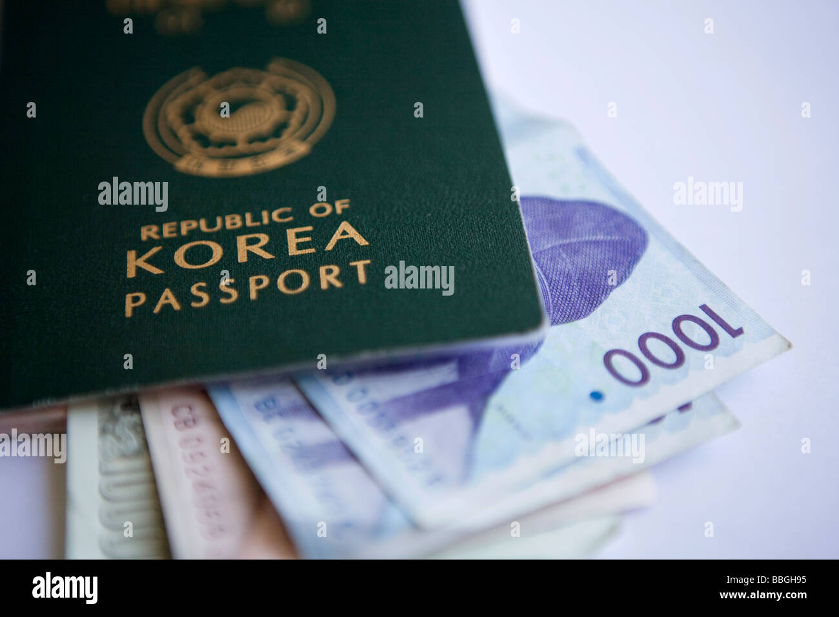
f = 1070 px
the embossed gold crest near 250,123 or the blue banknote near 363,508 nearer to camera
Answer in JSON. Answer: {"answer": "blue banknote"}
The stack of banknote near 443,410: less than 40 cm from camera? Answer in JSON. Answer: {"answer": true}
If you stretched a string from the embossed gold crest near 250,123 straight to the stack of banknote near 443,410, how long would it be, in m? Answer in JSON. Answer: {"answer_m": 0.073}
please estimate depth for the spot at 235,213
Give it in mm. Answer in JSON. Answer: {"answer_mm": 187}
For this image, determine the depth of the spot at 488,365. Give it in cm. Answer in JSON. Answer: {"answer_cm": 17.0}
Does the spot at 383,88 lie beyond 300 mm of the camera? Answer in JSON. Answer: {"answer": false}
